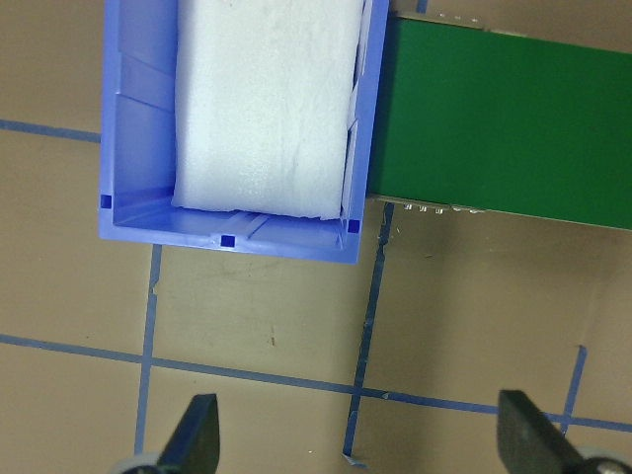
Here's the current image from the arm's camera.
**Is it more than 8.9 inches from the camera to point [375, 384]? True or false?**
True.

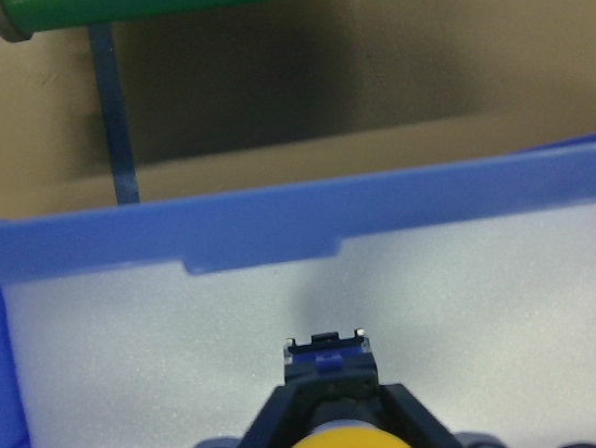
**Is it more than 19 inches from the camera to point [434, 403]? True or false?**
False.

